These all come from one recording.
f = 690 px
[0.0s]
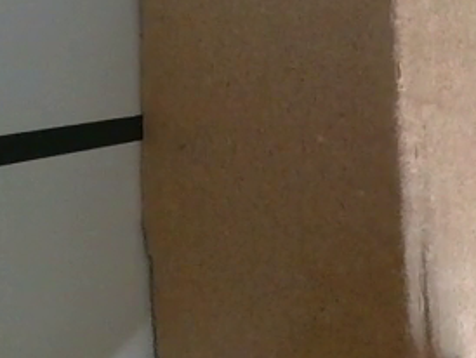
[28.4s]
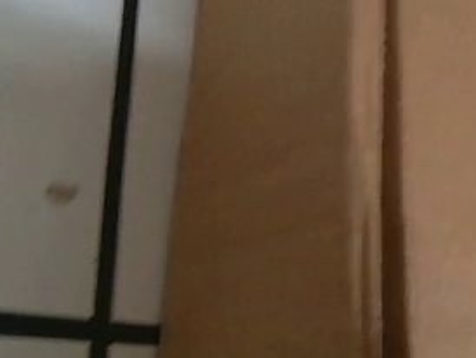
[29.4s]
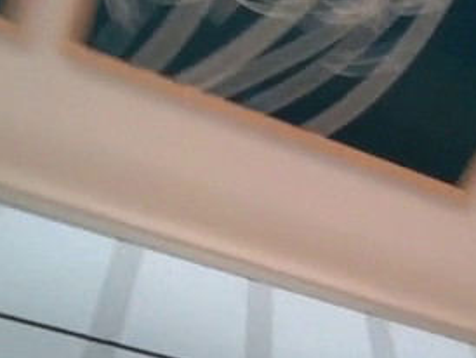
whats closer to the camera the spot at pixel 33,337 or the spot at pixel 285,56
The spot at pixel 33,337
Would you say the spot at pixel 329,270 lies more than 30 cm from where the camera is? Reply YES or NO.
YES
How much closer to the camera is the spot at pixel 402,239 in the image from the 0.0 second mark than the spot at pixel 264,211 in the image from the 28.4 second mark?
3.9 cm
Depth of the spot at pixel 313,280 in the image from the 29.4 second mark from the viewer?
About 55.3 cm
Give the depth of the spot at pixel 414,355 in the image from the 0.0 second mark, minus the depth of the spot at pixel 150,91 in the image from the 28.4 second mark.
-6.8 cm
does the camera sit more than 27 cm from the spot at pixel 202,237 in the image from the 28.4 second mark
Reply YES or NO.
NO
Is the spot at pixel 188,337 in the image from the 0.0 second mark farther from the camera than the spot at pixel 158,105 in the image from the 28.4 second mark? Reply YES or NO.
NO
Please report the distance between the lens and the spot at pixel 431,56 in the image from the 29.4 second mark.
About 47.3 cm
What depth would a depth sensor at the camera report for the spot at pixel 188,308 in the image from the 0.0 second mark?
About 10.7 cm
